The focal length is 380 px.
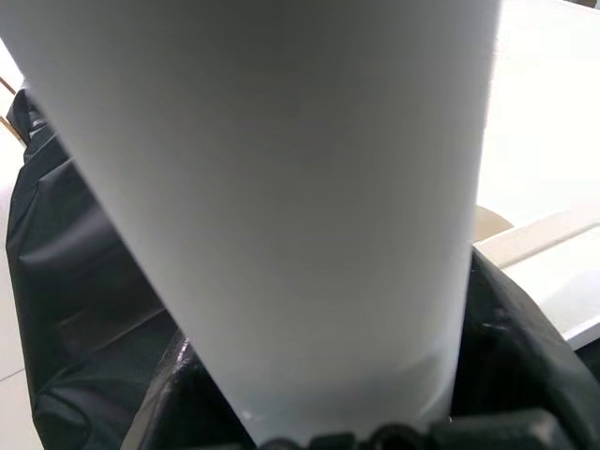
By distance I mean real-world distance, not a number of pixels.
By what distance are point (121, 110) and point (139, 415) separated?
1.87 inches

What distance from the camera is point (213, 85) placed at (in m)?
0.041

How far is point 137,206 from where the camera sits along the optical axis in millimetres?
52

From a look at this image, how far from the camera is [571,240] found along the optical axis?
254mm

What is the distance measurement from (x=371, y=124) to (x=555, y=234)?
26.8 cm

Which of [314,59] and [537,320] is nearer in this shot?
[314,59]

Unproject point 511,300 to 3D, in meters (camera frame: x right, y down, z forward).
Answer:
(0.036, 0.014, 0.065)

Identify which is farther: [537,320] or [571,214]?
[571,214]

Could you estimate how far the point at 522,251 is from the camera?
0.806 feet

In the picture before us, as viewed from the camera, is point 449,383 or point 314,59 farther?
point 449,383

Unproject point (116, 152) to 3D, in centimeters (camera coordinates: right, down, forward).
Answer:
(-2.3, -0.8, 4.7)

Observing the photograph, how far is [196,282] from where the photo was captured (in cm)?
5.7

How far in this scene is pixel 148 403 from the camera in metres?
0.061

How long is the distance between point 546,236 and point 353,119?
265 millimetres

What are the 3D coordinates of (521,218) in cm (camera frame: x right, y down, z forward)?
(15.6, -0.1, 26.6)

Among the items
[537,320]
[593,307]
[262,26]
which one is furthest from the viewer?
[593,307]

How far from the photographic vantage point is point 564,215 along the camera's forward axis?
266 mm

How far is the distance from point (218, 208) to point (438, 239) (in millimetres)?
33

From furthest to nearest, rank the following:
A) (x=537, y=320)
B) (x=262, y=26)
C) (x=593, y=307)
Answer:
(x=593, y=307) → (x=537, y=320) → (x=262, y=26)

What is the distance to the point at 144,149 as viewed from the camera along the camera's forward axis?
0.046 m

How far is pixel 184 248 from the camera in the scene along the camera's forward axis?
54 millimetres

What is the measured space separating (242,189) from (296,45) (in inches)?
0.70
